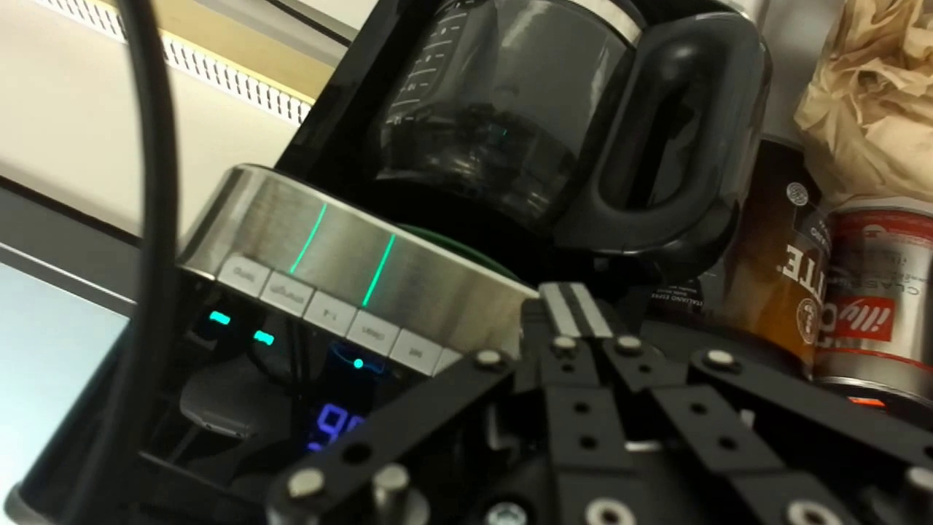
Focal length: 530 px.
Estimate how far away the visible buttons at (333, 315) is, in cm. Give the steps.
Actual span ≈ 1.6 cm
Edge pixels: (309, 304), (350, 323)
Span in pixels = sqrt((350 - 309)^2 + (323 - 304)^2) = 45 px
Depth = focal length * actual span / span in pixels = 530 * 1.6 / 45 = 18.8 cm
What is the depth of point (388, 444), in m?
0.093
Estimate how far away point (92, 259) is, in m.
0.561
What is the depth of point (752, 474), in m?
0.080
